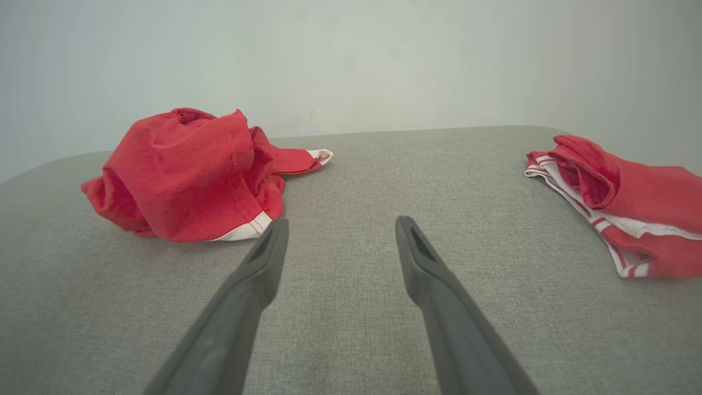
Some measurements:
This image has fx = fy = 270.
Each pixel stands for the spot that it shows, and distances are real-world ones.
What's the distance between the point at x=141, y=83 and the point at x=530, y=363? 84.2 cm
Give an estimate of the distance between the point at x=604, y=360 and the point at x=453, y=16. 58.9 cm
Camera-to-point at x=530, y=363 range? 15.4 cm
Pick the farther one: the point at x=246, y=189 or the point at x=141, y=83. the point at x=141, y=83
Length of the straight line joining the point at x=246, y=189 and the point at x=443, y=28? 52.0 cm
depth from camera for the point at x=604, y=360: 15.1 cm
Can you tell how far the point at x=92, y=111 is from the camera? 64.2 cm
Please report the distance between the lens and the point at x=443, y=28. 51.6 cm
